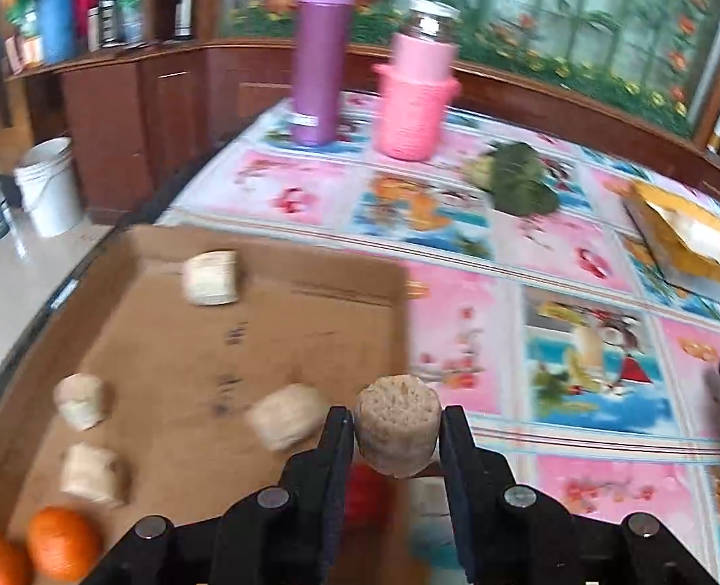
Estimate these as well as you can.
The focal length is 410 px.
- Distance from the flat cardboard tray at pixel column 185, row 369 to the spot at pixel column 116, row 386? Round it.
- 5 cm
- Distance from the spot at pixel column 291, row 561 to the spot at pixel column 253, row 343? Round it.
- 19 cm
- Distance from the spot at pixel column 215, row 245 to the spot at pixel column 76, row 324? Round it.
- 11 cm
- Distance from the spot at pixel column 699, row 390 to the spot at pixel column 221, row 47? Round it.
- 151 cm
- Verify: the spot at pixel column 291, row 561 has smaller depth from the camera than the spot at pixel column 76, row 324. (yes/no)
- yes
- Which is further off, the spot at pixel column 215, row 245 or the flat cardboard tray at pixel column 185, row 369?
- the spot at pixel column 215, row 245
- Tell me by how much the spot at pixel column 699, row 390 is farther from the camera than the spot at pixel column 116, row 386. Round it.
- 4 cm
